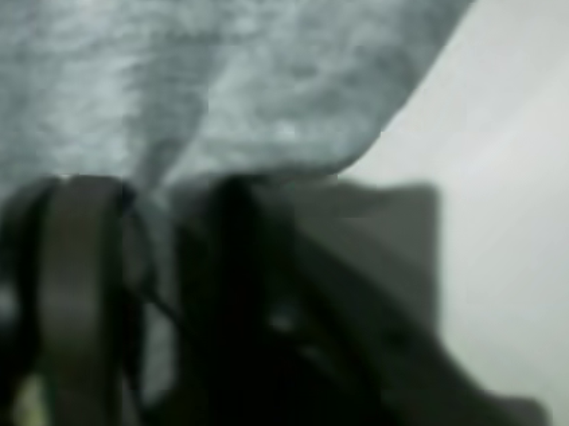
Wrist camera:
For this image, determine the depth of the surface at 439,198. 11.8 centimetres or so.
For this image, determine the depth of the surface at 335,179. 11.2 centimetres or so.
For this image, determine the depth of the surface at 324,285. 8.9 centimetres or so.
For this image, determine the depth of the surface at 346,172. 11.2 centimetres or so.
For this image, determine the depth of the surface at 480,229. 11.8 centimetres or so.
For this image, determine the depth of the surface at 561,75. 11.5 centimetres or so.
